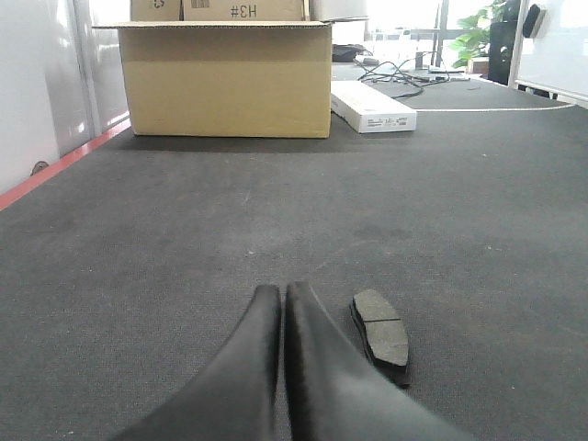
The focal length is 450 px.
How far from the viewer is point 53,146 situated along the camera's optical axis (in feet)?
2.939

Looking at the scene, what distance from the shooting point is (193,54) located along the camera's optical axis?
94.1 centimetres

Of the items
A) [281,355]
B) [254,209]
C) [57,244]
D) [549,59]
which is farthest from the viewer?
[549,59]

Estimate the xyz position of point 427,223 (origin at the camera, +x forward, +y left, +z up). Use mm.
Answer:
(580, -184, -30)

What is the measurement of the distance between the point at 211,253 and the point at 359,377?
1.469 feet

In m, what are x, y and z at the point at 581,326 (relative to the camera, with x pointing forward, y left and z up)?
(0.386, -0.251, -0.107)

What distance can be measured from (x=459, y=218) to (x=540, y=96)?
1.123 metres

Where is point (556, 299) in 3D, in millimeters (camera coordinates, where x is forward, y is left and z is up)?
(424, -253, -91)

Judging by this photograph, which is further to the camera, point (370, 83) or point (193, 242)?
point (370, 83)

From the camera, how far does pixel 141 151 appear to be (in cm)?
91.4

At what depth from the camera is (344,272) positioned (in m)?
0.472

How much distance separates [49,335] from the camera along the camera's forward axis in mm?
382

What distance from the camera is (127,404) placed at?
0.317 meters

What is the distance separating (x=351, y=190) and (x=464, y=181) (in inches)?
7.41

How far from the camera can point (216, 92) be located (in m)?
0.968

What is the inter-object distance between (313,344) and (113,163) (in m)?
0.823

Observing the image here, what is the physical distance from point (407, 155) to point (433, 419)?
844mm

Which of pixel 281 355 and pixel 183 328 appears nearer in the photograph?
pixel 281 355

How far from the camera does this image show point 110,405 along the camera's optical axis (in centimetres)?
31.6

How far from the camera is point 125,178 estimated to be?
0.762 m

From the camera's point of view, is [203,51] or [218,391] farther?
[203,51]

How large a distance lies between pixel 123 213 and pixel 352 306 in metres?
0.359

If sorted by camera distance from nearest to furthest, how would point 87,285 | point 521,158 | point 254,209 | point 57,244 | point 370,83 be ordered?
1. point 87,285
2. point 57,244
3. point 254,209
4. point 521,158
5. point 370,83
